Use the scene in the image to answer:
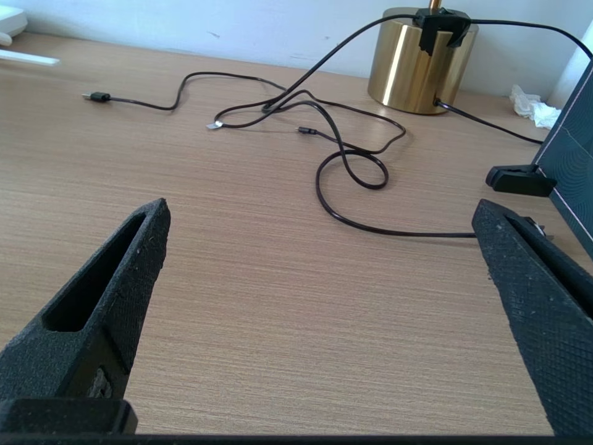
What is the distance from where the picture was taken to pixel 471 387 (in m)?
0.23

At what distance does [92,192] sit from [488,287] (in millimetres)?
323

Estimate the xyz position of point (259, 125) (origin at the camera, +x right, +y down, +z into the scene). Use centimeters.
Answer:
(-4.3, -10.9, 44.9)

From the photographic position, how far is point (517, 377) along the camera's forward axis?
239mm

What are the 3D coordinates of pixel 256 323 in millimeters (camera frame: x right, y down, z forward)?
(-25, 63, 246)

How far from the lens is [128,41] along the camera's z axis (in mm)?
588

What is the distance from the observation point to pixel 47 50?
1.791 ft

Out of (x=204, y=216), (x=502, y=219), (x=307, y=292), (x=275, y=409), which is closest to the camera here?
(x=502, y=219)

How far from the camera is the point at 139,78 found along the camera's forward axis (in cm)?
51.0

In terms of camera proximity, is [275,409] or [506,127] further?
[506,127]

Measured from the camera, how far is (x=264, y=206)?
33.8 centimetres

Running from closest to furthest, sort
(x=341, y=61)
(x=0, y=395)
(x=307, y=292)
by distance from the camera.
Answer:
(x=0, y=395)
(x=307, y=292)
(x=341, y=61)

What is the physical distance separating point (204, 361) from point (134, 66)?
0.46 meters

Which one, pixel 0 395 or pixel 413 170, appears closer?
pixel 0 395

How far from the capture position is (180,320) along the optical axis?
9.49 inches

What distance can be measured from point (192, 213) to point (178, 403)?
0.515ft

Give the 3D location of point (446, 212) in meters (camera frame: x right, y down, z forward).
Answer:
(0.137, -0.009, 0.364)

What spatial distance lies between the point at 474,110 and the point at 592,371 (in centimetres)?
54.8

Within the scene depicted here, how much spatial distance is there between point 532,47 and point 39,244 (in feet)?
2.15

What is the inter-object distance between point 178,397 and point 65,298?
14.8 cm

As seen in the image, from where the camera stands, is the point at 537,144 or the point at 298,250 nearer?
the point at 298,250

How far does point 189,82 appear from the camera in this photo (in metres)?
0.52

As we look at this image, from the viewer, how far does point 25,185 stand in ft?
1.06
